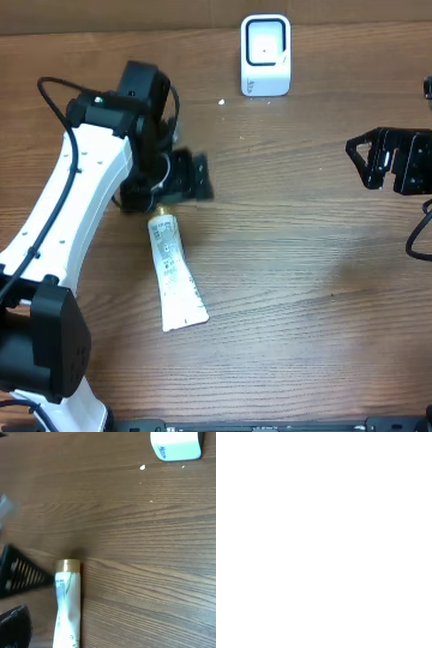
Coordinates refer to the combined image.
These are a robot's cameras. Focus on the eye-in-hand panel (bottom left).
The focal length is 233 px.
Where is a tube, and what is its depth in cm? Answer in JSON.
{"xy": [67, 615], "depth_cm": 42.6}
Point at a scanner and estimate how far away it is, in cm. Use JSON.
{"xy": [177, 433], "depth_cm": 40.3}
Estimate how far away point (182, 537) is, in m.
0.41
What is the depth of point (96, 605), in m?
0.44
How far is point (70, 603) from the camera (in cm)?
43.5
